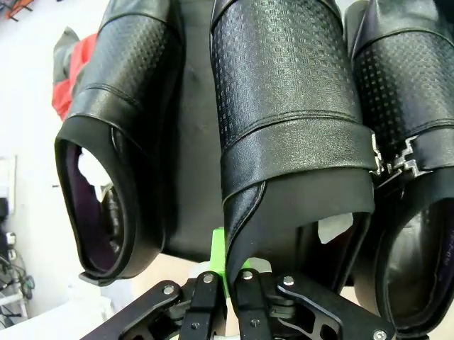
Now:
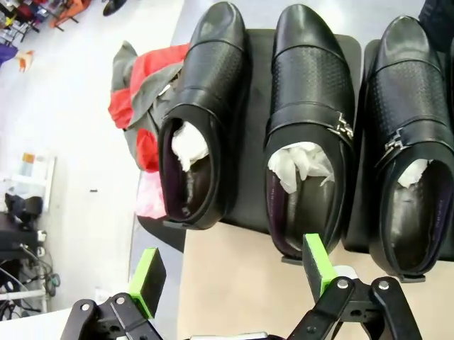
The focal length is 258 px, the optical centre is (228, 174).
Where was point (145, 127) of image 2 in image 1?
hidden
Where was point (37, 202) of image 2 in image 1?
[3, 204]
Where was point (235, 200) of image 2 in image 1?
[176, 224]
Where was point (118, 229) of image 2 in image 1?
hidden
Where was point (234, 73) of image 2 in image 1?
[154, 56]
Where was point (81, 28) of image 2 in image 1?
[33, 17]
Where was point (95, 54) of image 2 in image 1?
[48, 41]
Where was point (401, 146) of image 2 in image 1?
[416, 171]
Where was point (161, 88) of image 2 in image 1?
hidden
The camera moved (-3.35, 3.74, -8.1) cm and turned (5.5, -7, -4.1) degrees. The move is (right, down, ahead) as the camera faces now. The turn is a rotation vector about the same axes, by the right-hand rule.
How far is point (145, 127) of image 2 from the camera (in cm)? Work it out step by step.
In image 1: hidden, so can't triangulate
Depth ≈ 75.6 cm
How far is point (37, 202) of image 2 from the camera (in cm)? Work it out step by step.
In image 1: (3, 204)
Lens distortion: too large to triangulate
Depth ≈ 196.4 cm
